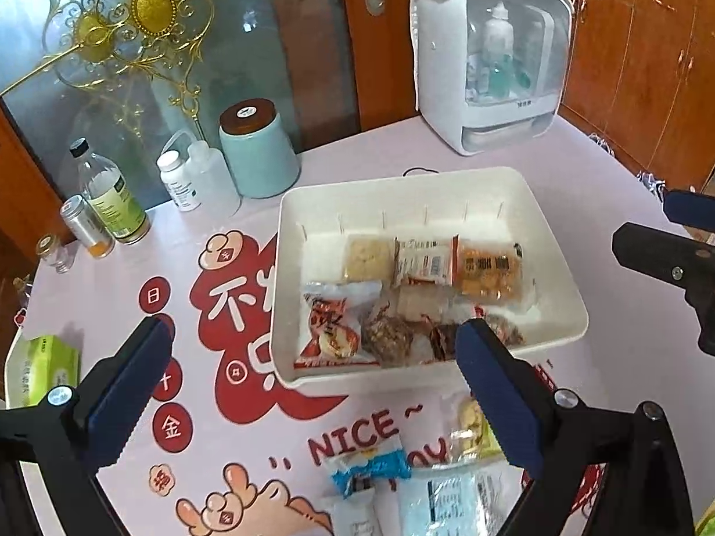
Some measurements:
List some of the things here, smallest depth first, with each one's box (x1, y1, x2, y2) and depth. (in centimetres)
1. snack package: [441, 392, 502, 462]; 26.9 cm
2. snack package: [324, 435, 411, 497]; 27.6 cm
3. snack package: [20, 334, 79, 407]; 34.8 cm
4. snack package: [294, 282, 382, 369]; 35.1 cm
5. snack package: [362, 287, 434, 368]; 35.1 cm
6. snack package: [457, 243, 522, 303]; 36.9 cm
7. snack package: [394, 236, 458, 286]; 40.4 cm
8. snack package: [344, 236, 396, 287]; 43.1 cm
9. clear plastic bottle: [70, 138, 150, 244]; 48.6 cm
10. white plastic bin: [271, 168, 588, 396]; 48.8 cm
11. silver can: [60, 195, 116, 258]; 49.3 cm
12. clear plastic bottle: [186, 141, 241, 220]; 50.2 cm
13. small glass jar: [36, 234, 76, 274]; 51.0 cm
14. light blue canister: [220, 98, 300, 199]; 52.4 cm

